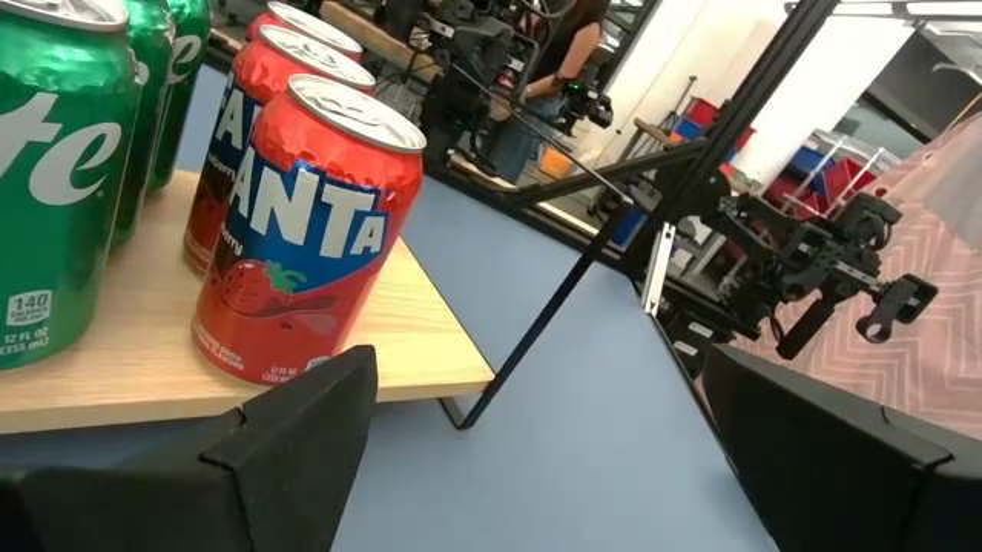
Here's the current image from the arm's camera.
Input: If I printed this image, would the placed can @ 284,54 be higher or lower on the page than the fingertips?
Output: Higher
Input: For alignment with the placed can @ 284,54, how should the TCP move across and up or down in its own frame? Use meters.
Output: left: 0.101 and up: 0.075
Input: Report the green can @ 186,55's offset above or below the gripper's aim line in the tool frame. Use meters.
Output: up: 0.077
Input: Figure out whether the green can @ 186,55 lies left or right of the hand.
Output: left
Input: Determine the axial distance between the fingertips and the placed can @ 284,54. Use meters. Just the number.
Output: 0.135
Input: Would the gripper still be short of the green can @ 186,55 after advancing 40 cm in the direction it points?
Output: No
